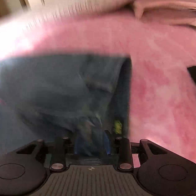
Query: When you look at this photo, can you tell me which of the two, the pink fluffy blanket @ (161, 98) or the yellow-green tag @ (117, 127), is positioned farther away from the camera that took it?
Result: the pink fluffy blanket
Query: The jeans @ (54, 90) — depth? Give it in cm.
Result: 23.9 centimetres
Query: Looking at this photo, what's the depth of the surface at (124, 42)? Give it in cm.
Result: 34.3 centimetres
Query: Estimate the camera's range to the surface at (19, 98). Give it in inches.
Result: 9.5 inches
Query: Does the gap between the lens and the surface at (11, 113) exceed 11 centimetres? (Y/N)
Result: Y
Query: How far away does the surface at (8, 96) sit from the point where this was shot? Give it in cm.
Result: 25.1 centimetres
